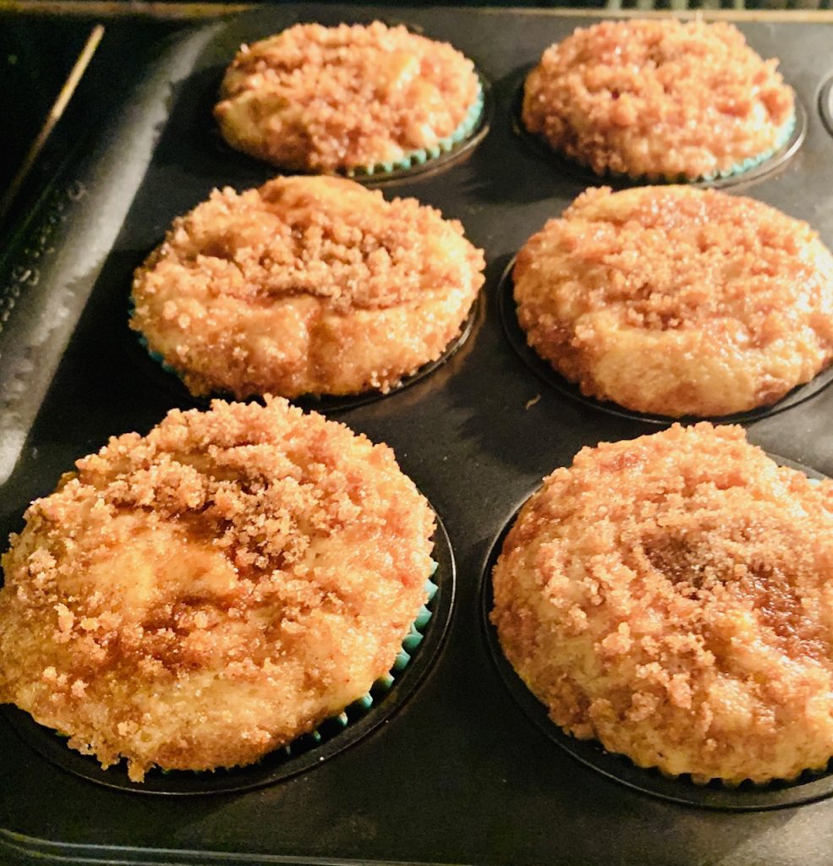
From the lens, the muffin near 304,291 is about 29.5 centimeters away.
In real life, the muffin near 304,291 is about 7.4 centimeters long.
